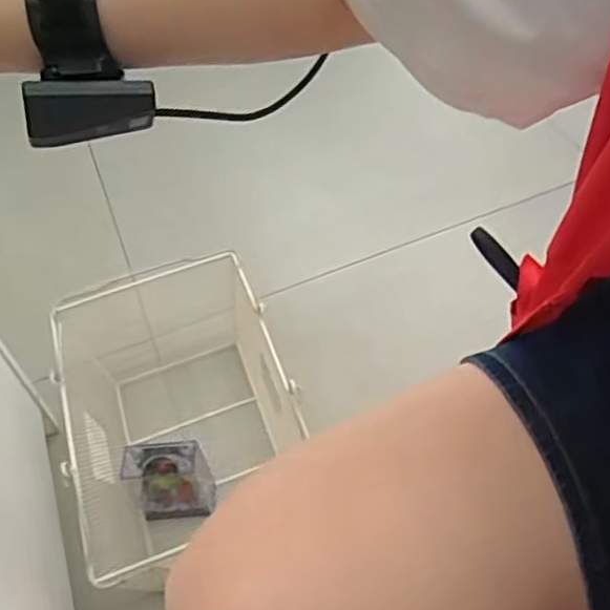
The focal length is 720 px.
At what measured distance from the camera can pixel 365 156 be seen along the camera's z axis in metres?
1.103

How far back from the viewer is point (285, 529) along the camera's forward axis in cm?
34.0

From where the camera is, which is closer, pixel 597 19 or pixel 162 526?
pixel 597 19

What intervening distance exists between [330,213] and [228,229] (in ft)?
0.542

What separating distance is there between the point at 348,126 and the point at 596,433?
30.13 inches

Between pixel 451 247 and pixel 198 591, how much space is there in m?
0.844

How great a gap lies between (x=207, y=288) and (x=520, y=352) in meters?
0.678

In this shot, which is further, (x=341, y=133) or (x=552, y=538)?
(x=341, y=133)

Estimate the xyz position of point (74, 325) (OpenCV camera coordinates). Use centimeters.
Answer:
(-29.8, 2.6, 93.9)

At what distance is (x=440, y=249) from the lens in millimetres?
1107

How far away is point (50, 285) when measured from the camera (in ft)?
3.656

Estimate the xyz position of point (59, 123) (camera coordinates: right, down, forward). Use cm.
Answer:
(-13.5, -10.0, 39.5)

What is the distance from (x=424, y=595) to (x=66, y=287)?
91.1 centimetres

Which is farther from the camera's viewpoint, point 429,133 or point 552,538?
point 429,133

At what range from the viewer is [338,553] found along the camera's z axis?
1.114ft

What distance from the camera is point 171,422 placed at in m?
1.015

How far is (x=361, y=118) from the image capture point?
1059mm

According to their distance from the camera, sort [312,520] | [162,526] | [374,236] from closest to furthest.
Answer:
[312,520] < [162,526] < [374,236]

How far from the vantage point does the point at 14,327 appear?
1124 mm

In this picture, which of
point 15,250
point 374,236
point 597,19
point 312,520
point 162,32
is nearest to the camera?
point 597,19

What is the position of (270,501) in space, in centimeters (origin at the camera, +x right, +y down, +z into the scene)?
(-1.6, 9.4, 35.1)

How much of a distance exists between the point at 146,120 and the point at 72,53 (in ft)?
0.170

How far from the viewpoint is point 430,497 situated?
13.97 inches
